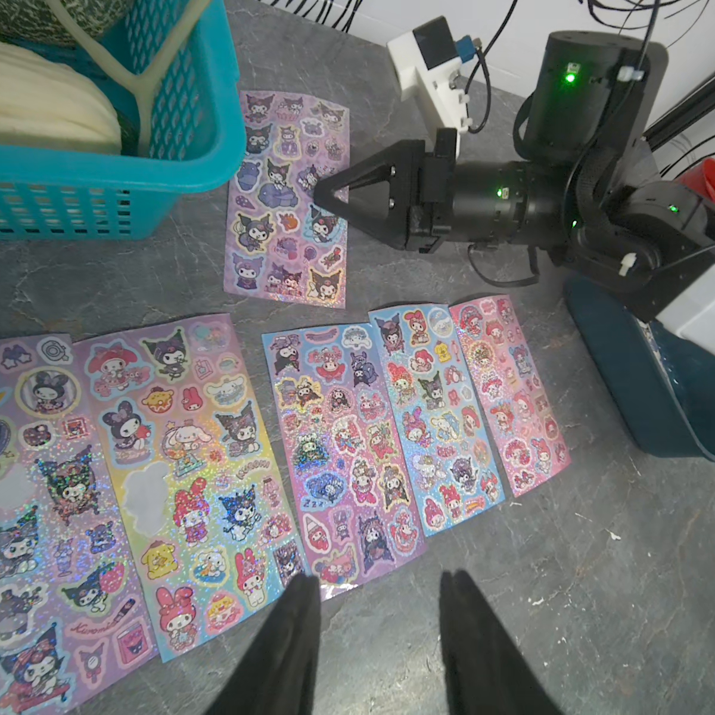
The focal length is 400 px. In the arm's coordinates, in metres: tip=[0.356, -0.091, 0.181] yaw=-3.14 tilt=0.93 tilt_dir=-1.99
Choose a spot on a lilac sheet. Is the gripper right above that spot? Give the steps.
Lilac sheet: at (280, 248)
Going straight down, the gripper lands at: (240, 546)
Gap right in the image ≈ 0.009 m
Gap up in the image ≈ 0.194 m
Image right, in the arm's axes = (cos(yaw), sin(yaw)) = (cos(-3.14), sin(-3.14)) = (-1.000, -0.002)
Image up, in the arm's axes = (-sin(yaw), cos(yaw)) = (0.002, -1.000)
Move = gap right · image right + gap up · image up = 0.009 · (-1.000, -0.002) + 0.194 · (0.002, -1.000) = (-0.009, -0.194) m
New position = tip + move = (0.356, -0.091) + (-0.009, -0.194) = (0.347, -0.285) m
Distance to move = √((-0.009)² + (-0.194)²) = 0.194 m
Lined up (within 0.02 m)? 0.194 ≥ 0.02, so no
